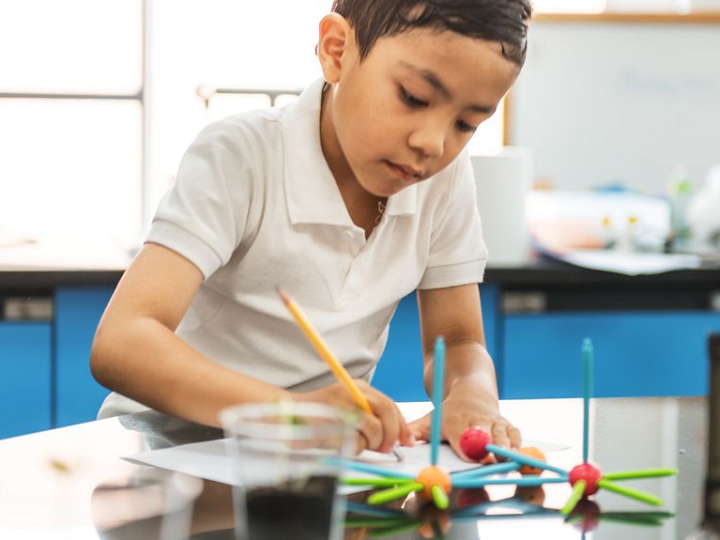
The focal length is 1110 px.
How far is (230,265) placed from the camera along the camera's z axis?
4.09 ft

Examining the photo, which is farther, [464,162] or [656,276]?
[656,276]

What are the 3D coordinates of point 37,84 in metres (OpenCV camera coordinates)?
(-0.98, -0.56, 3.41)

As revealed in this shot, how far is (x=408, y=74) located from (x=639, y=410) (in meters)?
0.43

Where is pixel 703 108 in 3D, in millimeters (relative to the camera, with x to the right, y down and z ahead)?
(1078, -507, 3455)

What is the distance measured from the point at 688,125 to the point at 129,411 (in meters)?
2.64

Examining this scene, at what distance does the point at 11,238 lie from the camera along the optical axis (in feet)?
8.88

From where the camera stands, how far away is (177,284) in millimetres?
1101

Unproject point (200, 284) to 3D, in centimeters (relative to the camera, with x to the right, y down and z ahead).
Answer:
(-17, 1, 117)

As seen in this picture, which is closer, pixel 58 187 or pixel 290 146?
pixel 290 146

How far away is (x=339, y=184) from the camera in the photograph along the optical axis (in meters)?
1.28

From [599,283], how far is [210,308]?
133 centimetres

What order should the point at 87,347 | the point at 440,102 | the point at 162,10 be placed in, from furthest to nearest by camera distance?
the point at 162,10 > the point at 87,347 > the point at 440,102

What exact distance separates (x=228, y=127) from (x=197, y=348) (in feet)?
0.81

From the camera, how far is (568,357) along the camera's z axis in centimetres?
240

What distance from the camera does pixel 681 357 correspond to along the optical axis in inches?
96.6

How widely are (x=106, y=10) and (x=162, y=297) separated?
252 centimetres

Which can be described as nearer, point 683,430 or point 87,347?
point 683,430

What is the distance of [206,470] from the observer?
0.88 m

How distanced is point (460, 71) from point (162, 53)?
248 centimetres

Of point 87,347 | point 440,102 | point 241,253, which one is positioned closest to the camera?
point 440,102

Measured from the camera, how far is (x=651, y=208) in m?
2.72

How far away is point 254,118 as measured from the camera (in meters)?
1.26
